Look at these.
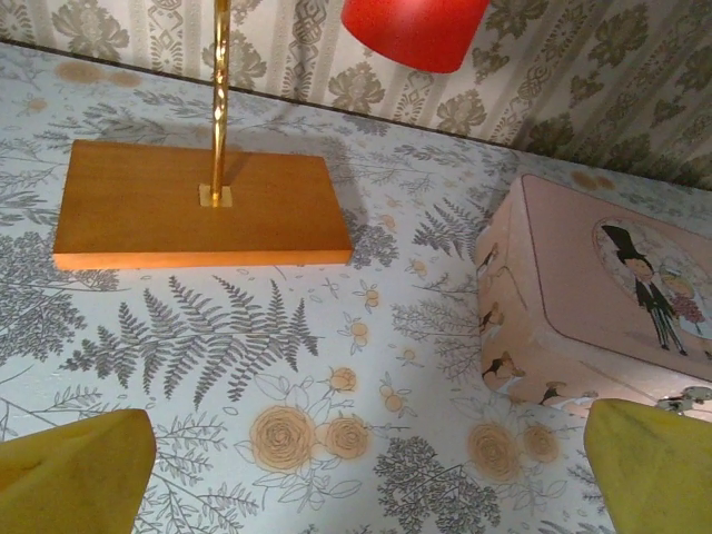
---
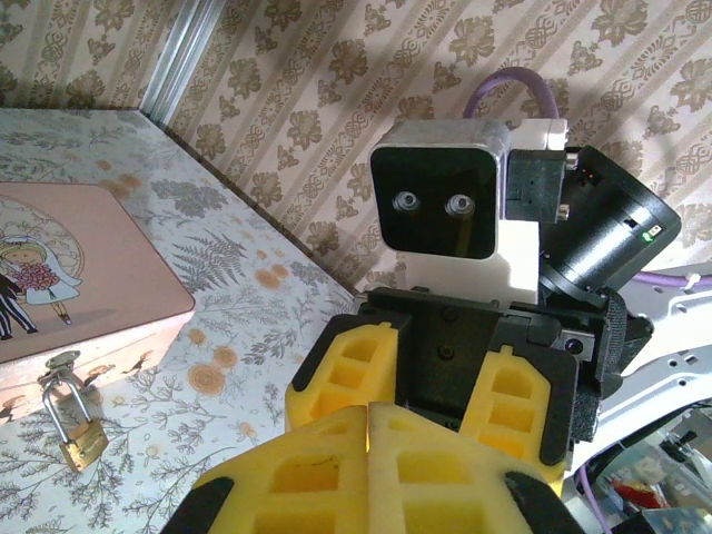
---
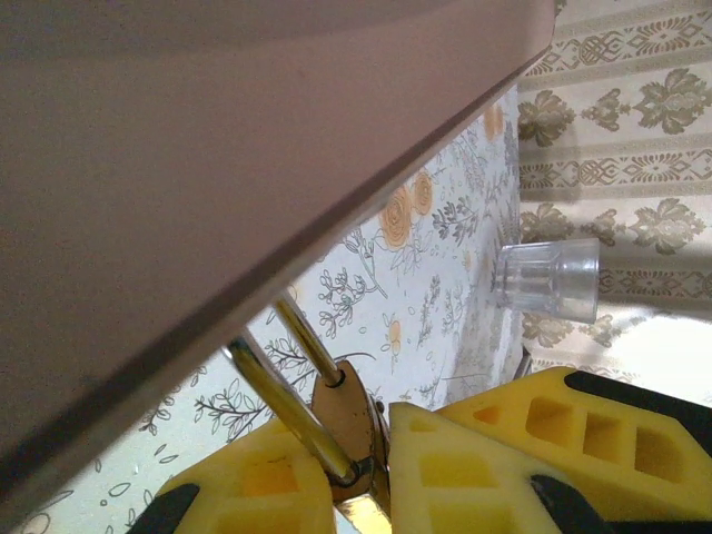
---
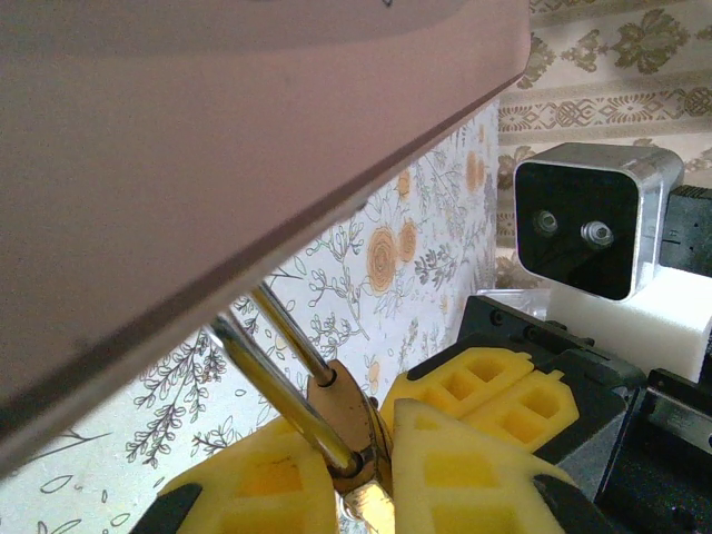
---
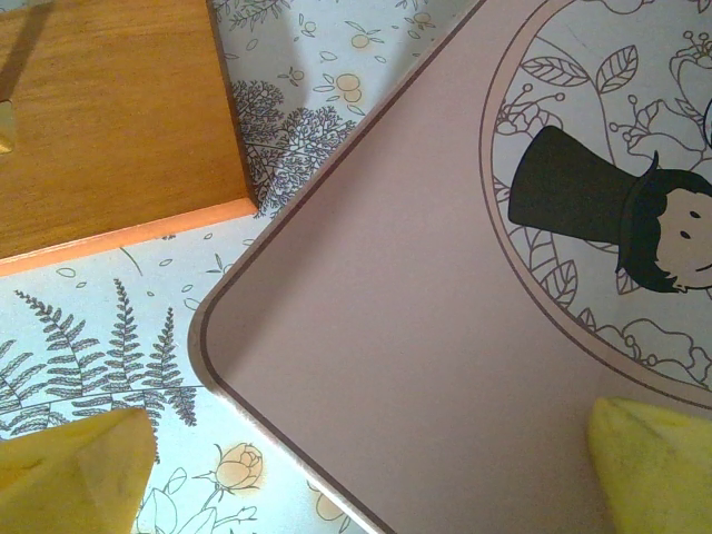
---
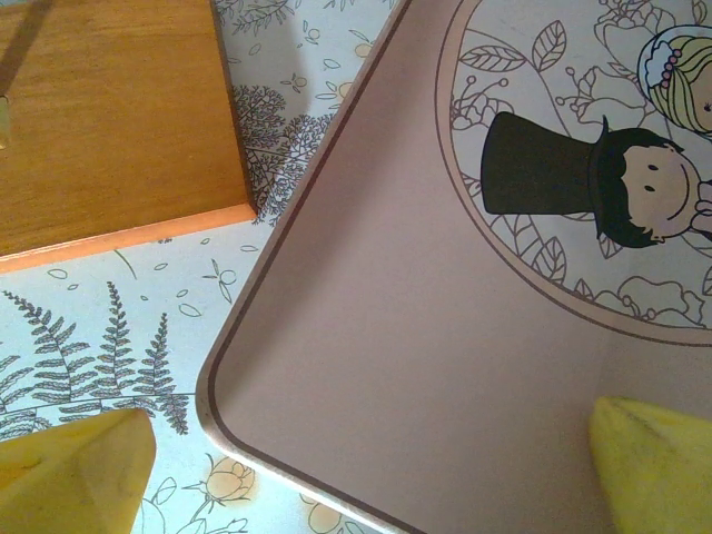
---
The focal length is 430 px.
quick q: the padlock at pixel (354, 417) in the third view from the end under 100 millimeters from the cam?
yes
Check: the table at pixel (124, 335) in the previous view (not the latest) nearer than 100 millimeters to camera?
no
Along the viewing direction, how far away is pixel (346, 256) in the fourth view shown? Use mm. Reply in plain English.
It's 217 millimeters away.
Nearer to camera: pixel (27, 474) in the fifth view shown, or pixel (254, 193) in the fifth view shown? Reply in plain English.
Pixel (27, 474) in the fifth view shown is closer to the camera.
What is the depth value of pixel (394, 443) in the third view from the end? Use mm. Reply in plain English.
Depth: 73 millimeters.
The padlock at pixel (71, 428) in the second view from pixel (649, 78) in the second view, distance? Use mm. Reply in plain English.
The distance is about 778 millimeters.
